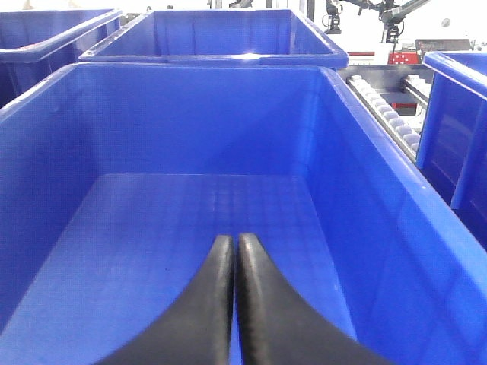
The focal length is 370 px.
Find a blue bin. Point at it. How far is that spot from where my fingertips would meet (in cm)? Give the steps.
Where the fingertips would meet: pixel (235, 259), depth ≈ 12.0 cm
Blue bin: pixel (202, 37), depth ≈ 91.0 cm
Ahead = object depth - fingertip depth = 91.0 - 12.0 = 79.0 cm
Right of the fingertips ≈ -8.0 cm
Down from the fingertips ≈ -34.0 cm
Straight-line distance = sqrt(ahead^2 + right^2 + down^2) = sqrt(79.0^2 + (-8.0)^2 + (-34.0)^2) = 86.4 cm
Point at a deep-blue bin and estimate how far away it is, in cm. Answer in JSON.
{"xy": [42, 49], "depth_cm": 49.2}
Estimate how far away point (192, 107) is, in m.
0.49
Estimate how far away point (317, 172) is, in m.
0.46
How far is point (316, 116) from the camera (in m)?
0.47
